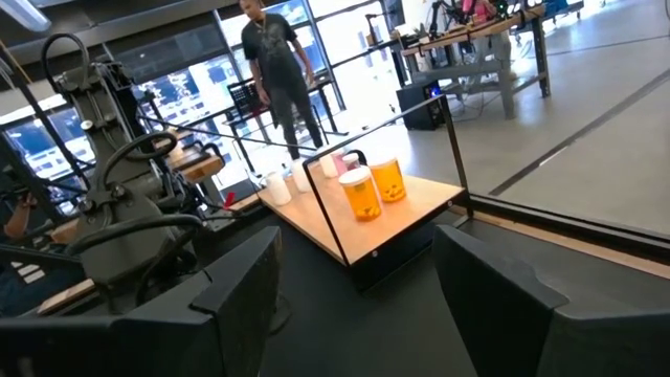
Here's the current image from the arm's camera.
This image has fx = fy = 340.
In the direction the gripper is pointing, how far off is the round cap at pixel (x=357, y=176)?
35.7 centimetres
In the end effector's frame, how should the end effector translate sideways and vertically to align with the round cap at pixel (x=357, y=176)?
2.2 centimetres to the right, 10.1 centimetres down
